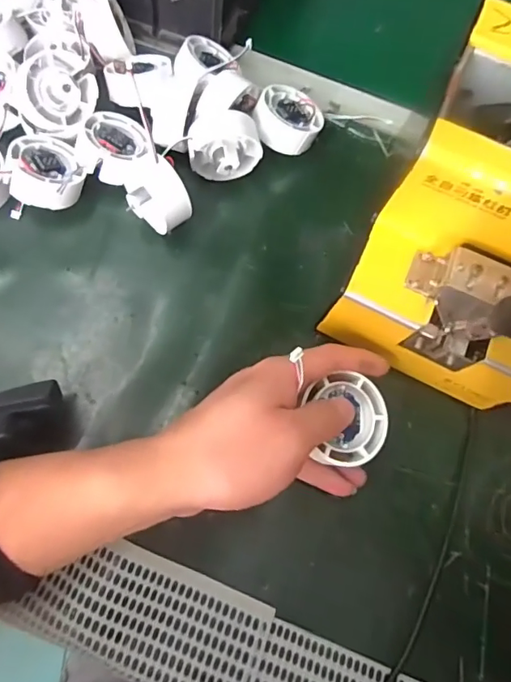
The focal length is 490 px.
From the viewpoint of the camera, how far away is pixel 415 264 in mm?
280

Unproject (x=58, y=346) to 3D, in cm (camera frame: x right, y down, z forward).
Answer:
(-13.5, 0.2, 33.3)

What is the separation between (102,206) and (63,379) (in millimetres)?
140

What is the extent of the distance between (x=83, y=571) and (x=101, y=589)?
0.046 ft

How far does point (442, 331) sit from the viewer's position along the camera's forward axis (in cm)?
28.2

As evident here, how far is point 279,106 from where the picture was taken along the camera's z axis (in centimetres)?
36.0

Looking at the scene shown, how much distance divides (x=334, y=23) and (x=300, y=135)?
2.728 feet

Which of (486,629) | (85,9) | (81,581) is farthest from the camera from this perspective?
(85,9)

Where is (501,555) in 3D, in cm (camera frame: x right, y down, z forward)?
(14.8, 12.5, 32.7)

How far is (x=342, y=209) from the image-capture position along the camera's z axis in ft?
1.212

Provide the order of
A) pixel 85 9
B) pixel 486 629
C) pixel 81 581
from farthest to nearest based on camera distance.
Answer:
1. pixel 85 9
2. pixel 486 629
3. pixel 81 581

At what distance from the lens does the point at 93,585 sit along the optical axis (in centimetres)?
28.7

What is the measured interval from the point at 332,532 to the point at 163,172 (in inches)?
9.91

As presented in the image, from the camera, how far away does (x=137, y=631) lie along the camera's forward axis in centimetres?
29.1

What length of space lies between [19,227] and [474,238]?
31.0 cm

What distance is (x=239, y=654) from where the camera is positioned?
0.968ft

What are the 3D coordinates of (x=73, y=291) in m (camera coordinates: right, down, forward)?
(-0.130, -0.037, 0.341)

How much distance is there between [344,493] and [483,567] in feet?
0.312

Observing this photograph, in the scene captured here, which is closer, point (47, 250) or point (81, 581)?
point (81, 581)

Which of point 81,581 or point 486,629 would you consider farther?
point 486,629

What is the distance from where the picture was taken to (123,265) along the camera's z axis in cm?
35.3

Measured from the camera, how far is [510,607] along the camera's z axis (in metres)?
0.318
